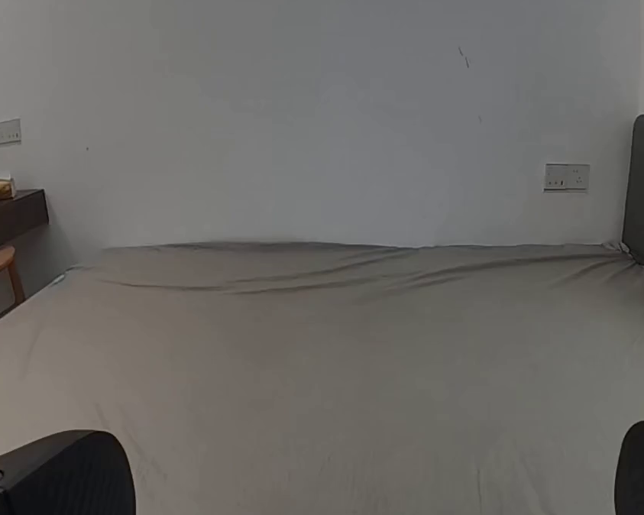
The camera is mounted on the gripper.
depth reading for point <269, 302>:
1.1m.
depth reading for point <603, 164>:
1.3m.
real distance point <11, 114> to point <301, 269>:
1.4m.
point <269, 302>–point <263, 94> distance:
0.7m.
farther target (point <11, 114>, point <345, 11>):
Point <11, 114>.
